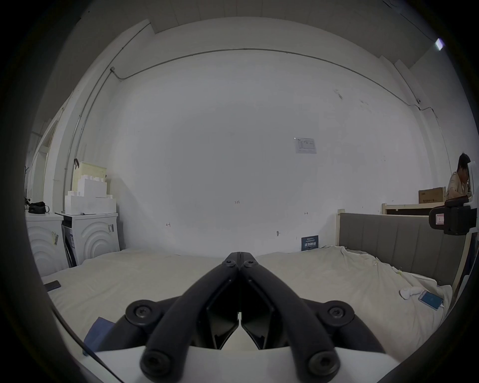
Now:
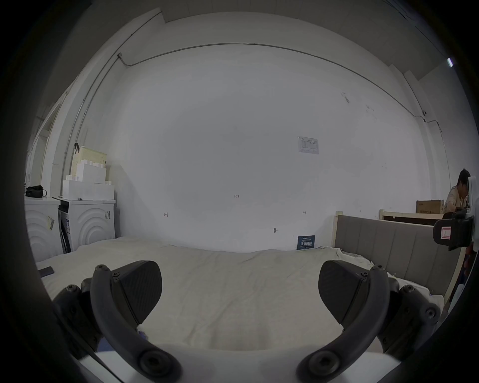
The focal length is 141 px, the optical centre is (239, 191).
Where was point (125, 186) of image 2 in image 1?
[126, 199]
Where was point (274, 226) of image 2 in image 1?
[276, 229]
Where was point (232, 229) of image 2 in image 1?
[235, 235]
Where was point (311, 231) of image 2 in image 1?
[314, 231]
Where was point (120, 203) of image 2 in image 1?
[122, 216]
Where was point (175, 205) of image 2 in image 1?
[177, 215]
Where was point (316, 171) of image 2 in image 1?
[314, 171]
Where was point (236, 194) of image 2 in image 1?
[236, 200]
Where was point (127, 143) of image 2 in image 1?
[125, 156]
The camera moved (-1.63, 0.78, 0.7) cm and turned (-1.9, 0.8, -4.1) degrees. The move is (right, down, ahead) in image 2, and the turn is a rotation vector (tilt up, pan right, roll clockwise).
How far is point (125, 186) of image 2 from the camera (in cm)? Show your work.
In image 1: (126, 199)
Lens distortion: too large to triangulate
Depth by eye: about 119.4 cm
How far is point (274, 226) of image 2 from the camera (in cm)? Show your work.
In image 1: (276, 229)
Lens distortion: small
With the camera's turn undone = (276, 229) rotated by (1.9, -0.8, 4.1) degrees = (271, 226)
Shift in x = 271 - 274 = -3 px, too small to triangulate
Depth by eye: about 117.8 cm
